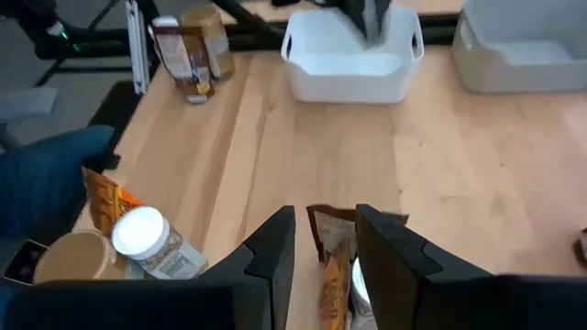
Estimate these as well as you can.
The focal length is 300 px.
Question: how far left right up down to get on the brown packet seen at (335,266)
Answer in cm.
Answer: Right 2.1 centimeters, down 10.1 centimeters

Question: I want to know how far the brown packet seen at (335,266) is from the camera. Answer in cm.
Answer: About 23.6 centimeters

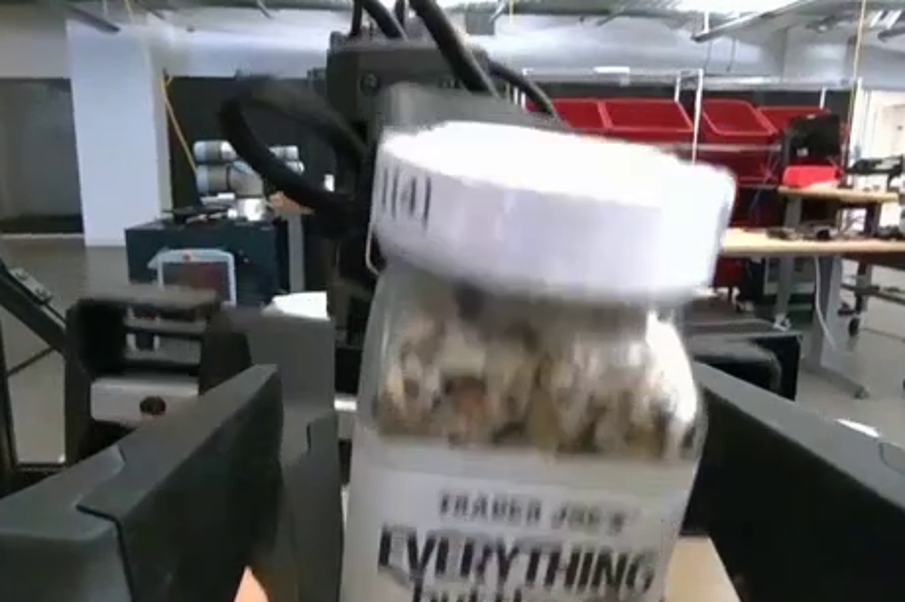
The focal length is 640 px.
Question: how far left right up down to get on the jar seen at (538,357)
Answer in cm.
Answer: Right 0.4 centimeters, up 2.3 centimeters

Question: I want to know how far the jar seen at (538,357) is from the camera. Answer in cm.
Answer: About 7.1 centimeters

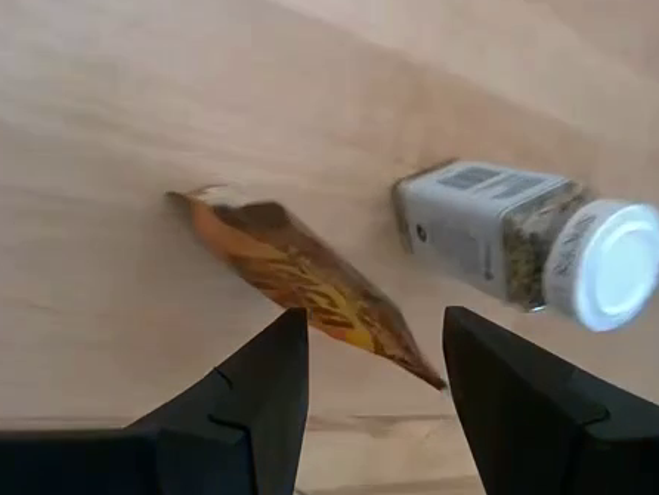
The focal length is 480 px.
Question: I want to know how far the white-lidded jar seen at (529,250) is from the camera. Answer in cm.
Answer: About 16.9 centimeters

